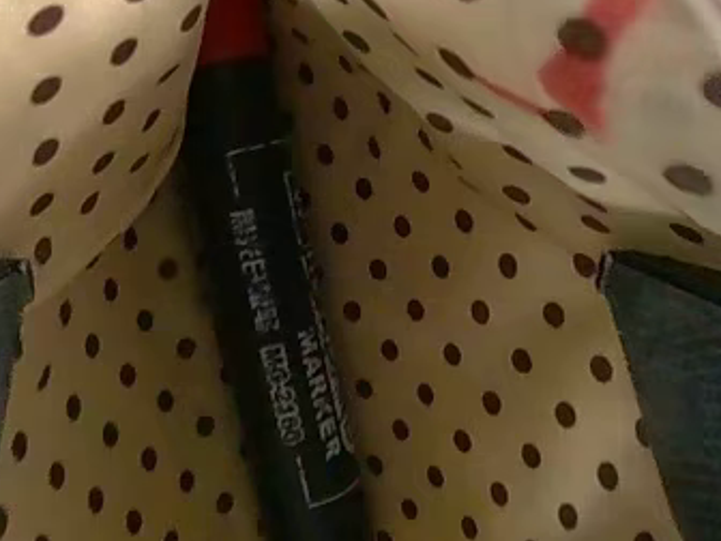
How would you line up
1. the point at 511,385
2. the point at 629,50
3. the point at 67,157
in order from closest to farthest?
the point at 629,50
the point at 67,157
the point at 511,385

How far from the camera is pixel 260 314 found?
5.44 inches

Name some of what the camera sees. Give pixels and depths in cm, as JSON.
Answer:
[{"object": "red marker", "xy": [269, 383], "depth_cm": 14.0}]

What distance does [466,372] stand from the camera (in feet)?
0.453

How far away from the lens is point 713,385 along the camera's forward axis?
8.1 centimetres

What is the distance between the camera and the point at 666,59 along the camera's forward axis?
0.062 m

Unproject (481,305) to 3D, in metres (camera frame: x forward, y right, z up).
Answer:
(0.135, 0.019, -0.005)

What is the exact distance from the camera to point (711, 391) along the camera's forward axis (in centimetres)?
8.2

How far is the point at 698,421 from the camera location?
8.4 centimetres

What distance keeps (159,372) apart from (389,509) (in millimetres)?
47

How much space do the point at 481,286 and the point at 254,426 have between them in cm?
4.4

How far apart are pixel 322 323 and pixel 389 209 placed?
2.3 centimetres

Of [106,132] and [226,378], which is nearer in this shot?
[106,132]

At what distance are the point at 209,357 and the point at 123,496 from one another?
0.028m

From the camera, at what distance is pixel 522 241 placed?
12.8 centimetres

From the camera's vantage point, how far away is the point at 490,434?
137 mm

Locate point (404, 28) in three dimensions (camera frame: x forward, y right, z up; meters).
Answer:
(0.082, 0.004, 0.024)

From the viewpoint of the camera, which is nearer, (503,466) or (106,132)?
(106,132)
